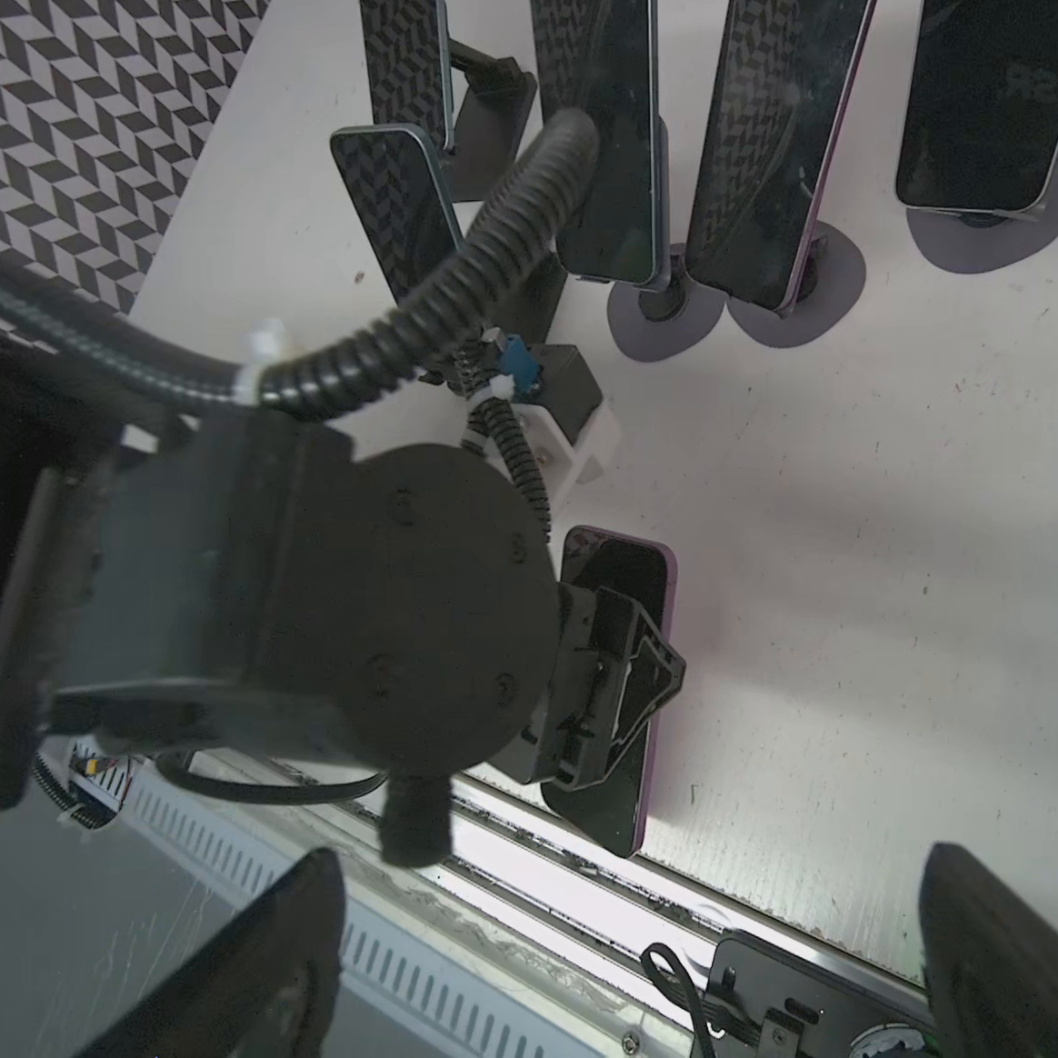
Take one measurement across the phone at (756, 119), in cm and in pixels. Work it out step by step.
Real size ~ 6.7 cm
Opposite edges: (711, 107), (836, 141)
Apparent size = sqrt((836 - 711)**2 + (141 - 107)**2) = 130 px
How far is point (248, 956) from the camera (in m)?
0.069
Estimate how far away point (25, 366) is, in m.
0.111
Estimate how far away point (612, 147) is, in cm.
31.9
